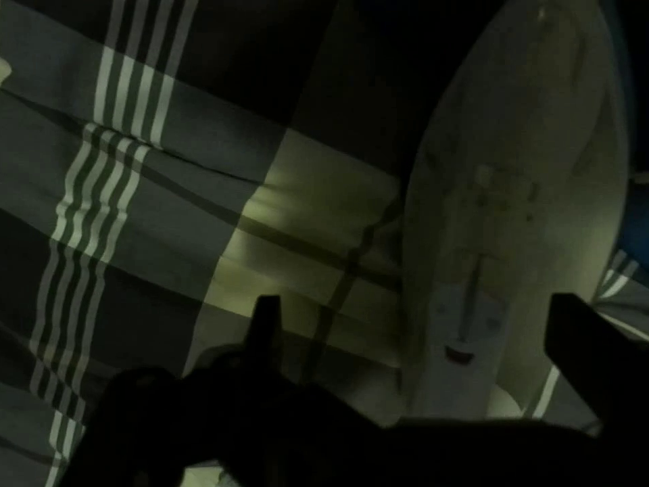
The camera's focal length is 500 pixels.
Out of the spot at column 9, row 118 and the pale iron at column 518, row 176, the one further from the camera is the spot at column 9, row 118.
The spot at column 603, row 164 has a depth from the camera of 24.1 centimetres.
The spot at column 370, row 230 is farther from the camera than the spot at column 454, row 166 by 4.7 centimetres.
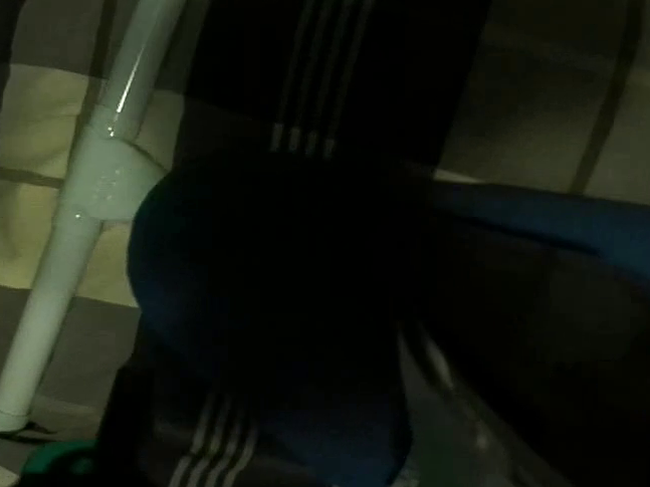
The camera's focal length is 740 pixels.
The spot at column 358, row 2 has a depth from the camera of 42.9 centimetres.
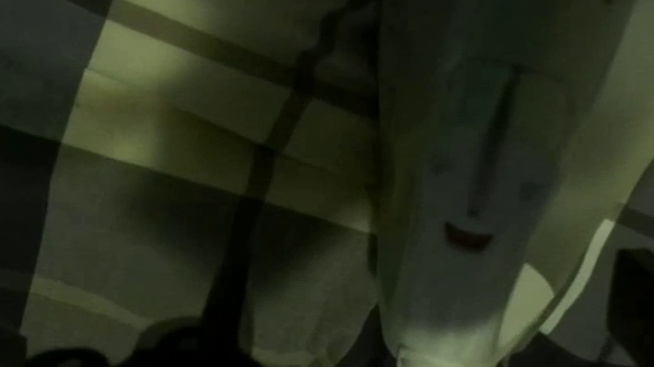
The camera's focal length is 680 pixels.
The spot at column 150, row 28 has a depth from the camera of 22.8 centimetres.
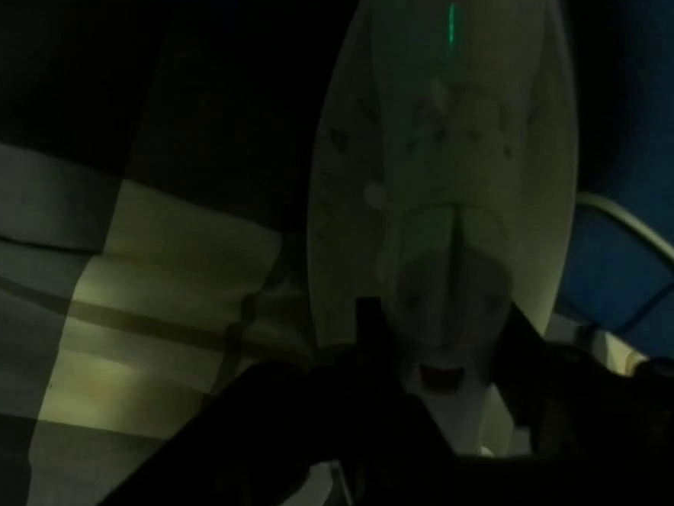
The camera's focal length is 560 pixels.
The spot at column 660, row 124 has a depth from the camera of 26.0 centimetres.
